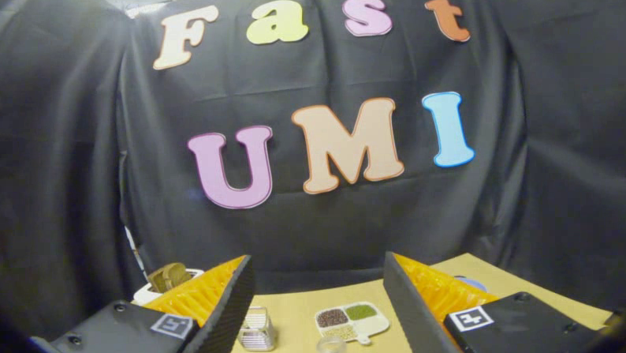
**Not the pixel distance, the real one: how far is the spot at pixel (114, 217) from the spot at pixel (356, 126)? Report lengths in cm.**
Around 90.5 centimeters, point to point.

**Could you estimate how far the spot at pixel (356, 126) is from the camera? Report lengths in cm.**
It's 79.1 centimeters away.

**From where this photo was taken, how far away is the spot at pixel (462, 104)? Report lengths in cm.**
Estimated at 83.2 centimeters.

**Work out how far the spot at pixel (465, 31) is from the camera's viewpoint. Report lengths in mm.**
841 millimeters, roughly.

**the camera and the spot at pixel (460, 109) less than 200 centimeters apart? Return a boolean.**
True

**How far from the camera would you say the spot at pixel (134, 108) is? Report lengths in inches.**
Maybe 29.4 inches.

